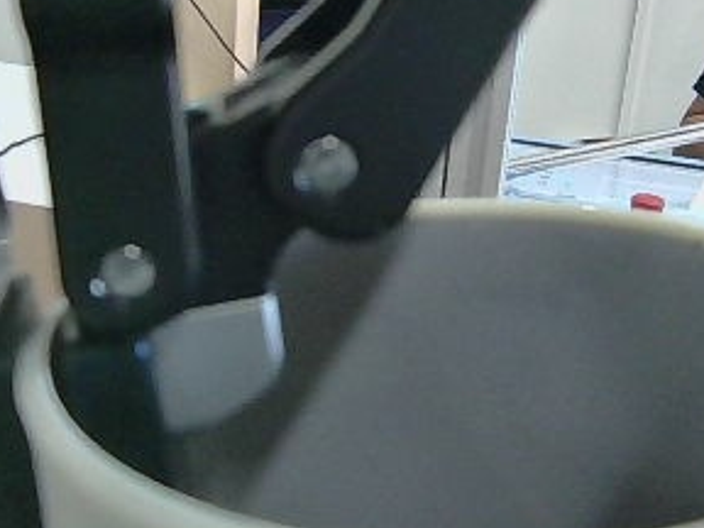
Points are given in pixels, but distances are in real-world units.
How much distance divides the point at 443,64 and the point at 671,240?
0.176 ft

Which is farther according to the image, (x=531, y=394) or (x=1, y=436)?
(x=531, y=394)

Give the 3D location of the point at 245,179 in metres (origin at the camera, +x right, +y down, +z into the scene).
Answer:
(-0.010, -0.008, 0.102)

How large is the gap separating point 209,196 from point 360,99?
0.054ft

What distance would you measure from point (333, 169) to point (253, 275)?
13 mm

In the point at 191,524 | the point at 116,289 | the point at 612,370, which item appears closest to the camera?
the point at 191,524

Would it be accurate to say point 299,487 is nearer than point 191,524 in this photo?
No

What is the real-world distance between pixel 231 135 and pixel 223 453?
0.05 m

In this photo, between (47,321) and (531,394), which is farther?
(531,394)

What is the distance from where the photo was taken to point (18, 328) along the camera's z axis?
0.354ft

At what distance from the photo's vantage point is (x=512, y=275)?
14.6 cm

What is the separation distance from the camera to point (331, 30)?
10.4cm

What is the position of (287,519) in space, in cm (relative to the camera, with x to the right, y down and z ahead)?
(-0.8, 3.2, 14.6)

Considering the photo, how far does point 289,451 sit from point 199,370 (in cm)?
4.0

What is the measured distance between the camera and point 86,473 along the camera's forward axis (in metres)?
0.09

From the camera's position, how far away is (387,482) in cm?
14.8

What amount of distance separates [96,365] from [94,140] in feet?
0.07

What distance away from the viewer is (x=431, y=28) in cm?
9.7

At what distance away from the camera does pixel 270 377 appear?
111 millimetres

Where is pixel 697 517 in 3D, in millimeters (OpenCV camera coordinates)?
(42, 31, 141)

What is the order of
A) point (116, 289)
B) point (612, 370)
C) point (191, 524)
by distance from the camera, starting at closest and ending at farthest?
point (191, 524) → point (116, 289) → point (612, 370)

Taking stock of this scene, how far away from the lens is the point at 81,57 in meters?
0.09

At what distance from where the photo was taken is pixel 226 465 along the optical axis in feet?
0.47
